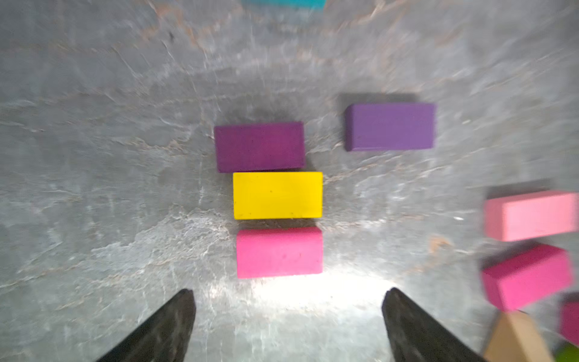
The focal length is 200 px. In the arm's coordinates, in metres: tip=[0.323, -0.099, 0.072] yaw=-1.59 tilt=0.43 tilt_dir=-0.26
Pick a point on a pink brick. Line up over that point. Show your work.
Pink brick: at (280, 252)
Going straight down, the gripper lands at: (280, 258)
Gap right in the image ~ 0.000 m
Gap up in the image ~ 0.003 m
Image right, in the arm's axes = (cos(yaw), sin(yaw)) = (cos(-1.59), sin(-1.59)) = (-0.019, -1.000)
Image up, in the arm's axes = (-sin(yaw), cos(yaw)) = (1.000, -0.019)
Move = gap right * image right + gap up * image up = 0.000 * (-0.019, -1.000) + 0.003 * (1.000, -0.019) = (0.003, 0.000) m
New position = tip + move = (0.323, -0.099) + (0.003, 0.000) = (0.326, -0.099) m
Distance to move = sqrt(0.003**2 + 0.000**2) = 0.003 m
Already lined up (within 0.02 m)? 0.003 < 0.02, so yes
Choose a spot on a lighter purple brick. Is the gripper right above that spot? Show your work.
Lighter purple brick: at (389, 127)
Going straight down, the gripper lands at: (280, 258)
Gap right in the image ~ 0.072 m
Gap up in the image ~ 0.083 m
Image right, in the arm's axes = (cos(yaw), sin(yaw)) = (cos(-1.59), sin(-1.59)) = (-0.019, -1.000)
Image up, in the arm's axes = (-sin(yaw), cos(yaw)) = (1.000, -0.019)
Move = gap right * image right + gap up * image up = 0.072 * (-0.019, -1.000) + 0.083 * (1.000, -0.019) = (0.082, -0.074) m
New position = tip + move = (0.323, -0.099) + (0.082, -0.074) = (0.405, -0.173) m
Distance to move = sqrt(0.082**2 + (-0.074)**2) = 0.110 m
Lined up (within 0.02 m)? 0.110 >= 0.02, so no
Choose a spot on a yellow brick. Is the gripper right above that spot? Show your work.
Yellow brick: at (277, 195)
Going straight down, the gripper lands at: (280, 258)
Gap right in the image ~ -0.002 m
Gap up in the image ~ 0.041 m
Image right, in the arm's axes = (cos(yaw), sin(yaw)) = (cos(-1.59), sin(-1.59)) = (-0.019, -1.000)
Image up, in the arm's axes = (-sin(yaw), cos(yaw)) = (1.000, -0.019)
Move = gap right * image right + gap up * image up = -0.002 * (-0.019, -1.000) + 0.041 * (1.000, -0.019) = (0.041, 0.001) m
New position = tip + move = (0.323, -0.099) + (0.041, 0.001) = (0.364, -0.098) m
Distance to move = sqrt(0.041**2 + 0.001**2) = 0.041 m
Lined up (within 0.02 m)? 0.041 >= 0.02, so no
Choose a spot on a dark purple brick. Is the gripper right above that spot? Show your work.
Dark purple brick: at (260, 147)
Going straight down, the gripper lands at: (280, 258)
Gap right in the image ~ -0.013 m
Gap up in the image ~ 0.070 m
Image right, in the arm's axes = (cos(yaw), sin(yaw)) = (cos(-1.59), sin(-1.59)) = (-0.019, -1.000)
Image up, in the arm's axes = (-sin(yaw), cos(yaw)) = (1.000, -0.019)
Move = gap right * image right + gap up * image up = -0.013 * (-0.019, -1.000) + 0.070 * (1.000, -0.019) = (0.070, 0.012) m
New position = tip + move = (0.323, -0.099) + (0.070, 0.012) = (0.393, -0.087) m
Distance to move = sqrt(0.070**2 + 0.012**2) = 0.071 m
Lined up (within 0.02 m)? 0.071 >= 0.02, so no
